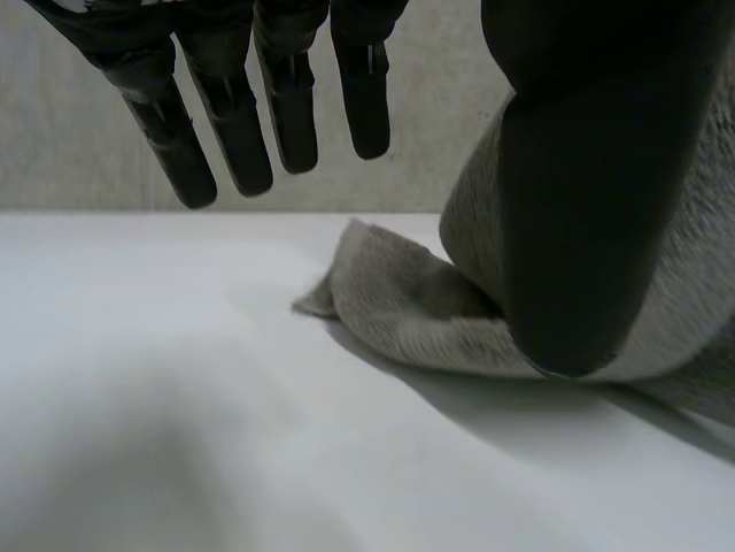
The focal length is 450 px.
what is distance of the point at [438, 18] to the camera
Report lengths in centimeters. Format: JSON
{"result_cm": 79.3}
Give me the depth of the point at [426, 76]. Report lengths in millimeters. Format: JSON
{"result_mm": 820}
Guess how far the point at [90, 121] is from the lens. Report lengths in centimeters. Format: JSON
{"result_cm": 55.9}
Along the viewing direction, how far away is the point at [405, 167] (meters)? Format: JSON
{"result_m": 0.865}
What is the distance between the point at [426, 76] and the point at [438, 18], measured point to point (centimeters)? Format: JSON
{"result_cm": 9.6}
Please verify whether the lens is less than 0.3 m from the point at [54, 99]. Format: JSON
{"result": false}
